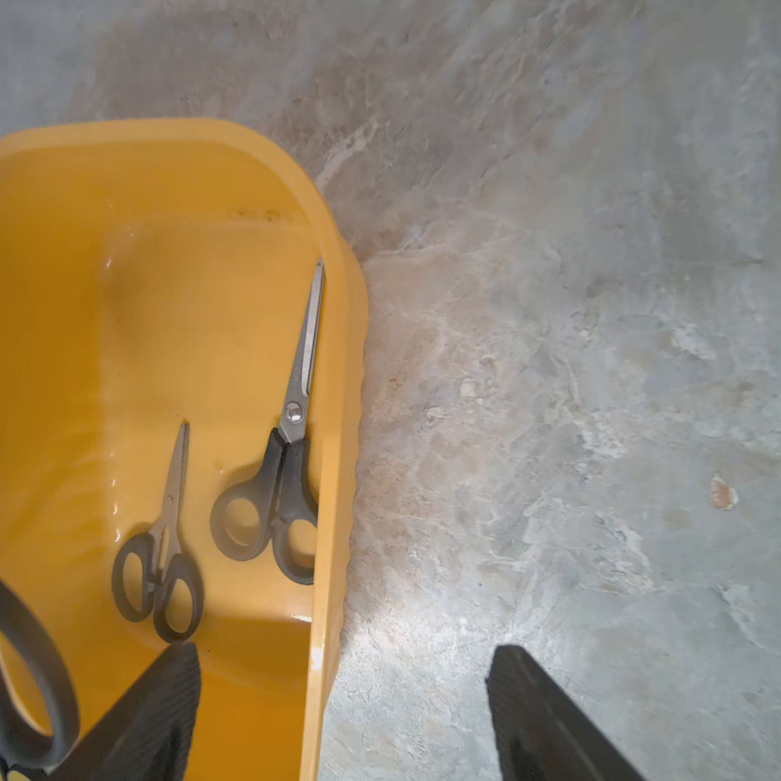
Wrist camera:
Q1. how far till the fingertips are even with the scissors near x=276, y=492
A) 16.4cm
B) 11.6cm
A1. B) 11.6cm

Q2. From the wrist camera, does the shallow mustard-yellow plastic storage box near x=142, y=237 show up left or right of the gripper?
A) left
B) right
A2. A) left

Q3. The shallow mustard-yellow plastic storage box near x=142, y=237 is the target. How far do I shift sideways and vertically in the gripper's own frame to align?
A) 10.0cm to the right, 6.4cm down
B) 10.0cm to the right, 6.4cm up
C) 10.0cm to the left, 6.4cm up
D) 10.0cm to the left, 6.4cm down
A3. C) 10.0cm to the left, 6.4cm up

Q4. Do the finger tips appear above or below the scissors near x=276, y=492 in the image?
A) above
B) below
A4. B) below

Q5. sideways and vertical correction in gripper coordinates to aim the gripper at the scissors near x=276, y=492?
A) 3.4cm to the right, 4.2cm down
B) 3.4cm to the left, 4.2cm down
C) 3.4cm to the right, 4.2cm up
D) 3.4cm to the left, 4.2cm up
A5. B) 3.4cm to the left, 4.2cm down

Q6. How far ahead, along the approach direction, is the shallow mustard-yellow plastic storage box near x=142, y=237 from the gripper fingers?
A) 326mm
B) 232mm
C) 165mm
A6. C) 165mm

